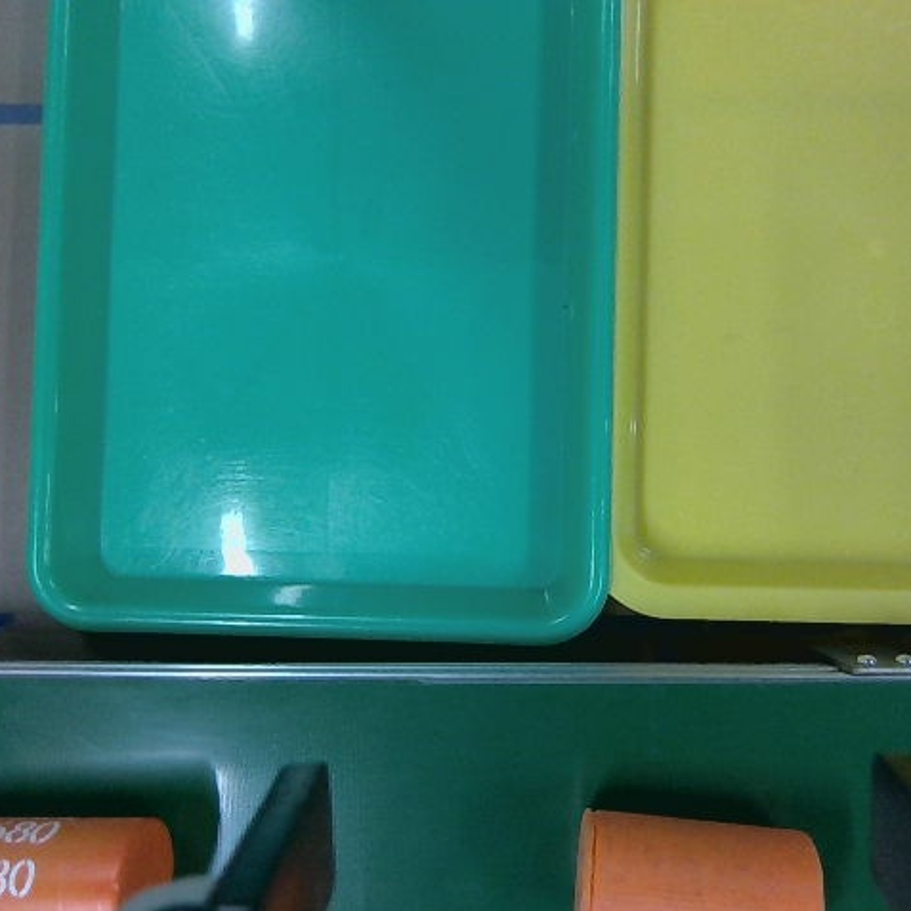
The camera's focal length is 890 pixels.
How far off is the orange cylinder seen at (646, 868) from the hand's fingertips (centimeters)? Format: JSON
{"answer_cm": 17.0}
